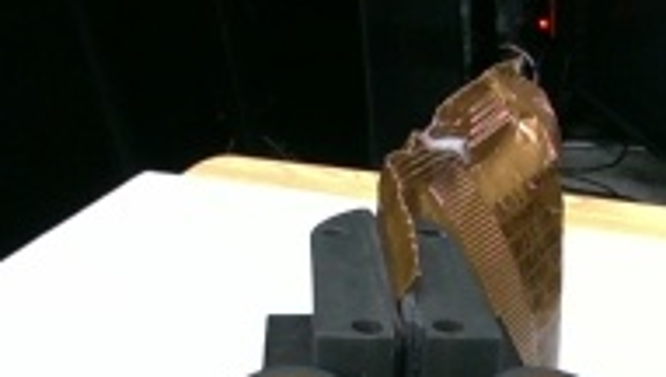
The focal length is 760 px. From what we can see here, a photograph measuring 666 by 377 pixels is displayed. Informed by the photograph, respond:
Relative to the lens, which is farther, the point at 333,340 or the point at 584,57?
the point at 584,57

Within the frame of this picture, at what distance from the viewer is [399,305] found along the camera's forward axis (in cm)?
8.9

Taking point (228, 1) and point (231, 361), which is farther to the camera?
point (228, 1)

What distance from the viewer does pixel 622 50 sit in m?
1.720

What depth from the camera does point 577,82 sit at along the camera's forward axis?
6.394ft

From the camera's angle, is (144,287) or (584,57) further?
(584,57)

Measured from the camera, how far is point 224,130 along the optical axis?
1.574 metres

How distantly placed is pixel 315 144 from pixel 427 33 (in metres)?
0.315

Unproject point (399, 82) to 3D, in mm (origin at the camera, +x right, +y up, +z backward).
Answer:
(130, 208, -1532)

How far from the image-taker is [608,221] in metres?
0.455

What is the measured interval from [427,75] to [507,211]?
1.481 m

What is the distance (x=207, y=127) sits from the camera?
61.45 inches

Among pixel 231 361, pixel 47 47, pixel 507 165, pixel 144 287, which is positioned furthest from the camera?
pixel 47 47

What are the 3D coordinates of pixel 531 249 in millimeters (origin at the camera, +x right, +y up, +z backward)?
(31, -10, -120)

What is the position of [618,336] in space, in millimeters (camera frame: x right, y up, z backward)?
(133, -69, -352)

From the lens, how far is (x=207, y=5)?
4.741 feet

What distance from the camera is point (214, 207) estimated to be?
546mm

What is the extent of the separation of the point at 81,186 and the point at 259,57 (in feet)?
1.459

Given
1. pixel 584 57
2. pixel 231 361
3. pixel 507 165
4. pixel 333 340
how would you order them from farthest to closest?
pixel 584 57 > pixel 231 361 > pixel 507 165 > pixel 333 340

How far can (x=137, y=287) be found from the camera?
0.464 meters

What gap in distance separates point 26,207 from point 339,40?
641 mm

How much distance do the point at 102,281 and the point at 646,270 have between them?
0.322m

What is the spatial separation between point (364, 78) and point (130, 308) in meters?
1.082
